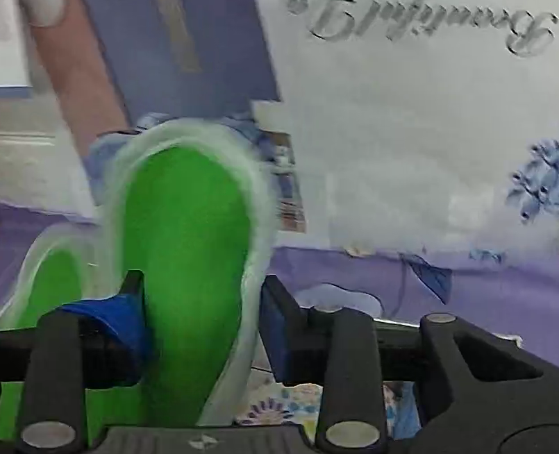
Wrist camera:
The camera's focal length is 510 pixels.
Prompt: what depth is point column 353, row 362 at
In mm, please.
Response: 82

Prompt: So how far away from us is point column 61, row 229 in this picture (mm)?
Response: 408

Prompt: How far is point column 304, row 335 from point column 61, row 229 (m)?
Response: 0.358

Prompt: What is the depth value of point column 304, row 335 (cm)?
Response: 10.3

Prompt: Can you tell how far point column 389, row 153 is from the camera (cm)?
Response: 31.6

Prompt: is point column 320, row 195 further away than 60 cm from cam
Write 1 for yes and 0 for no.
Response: 0

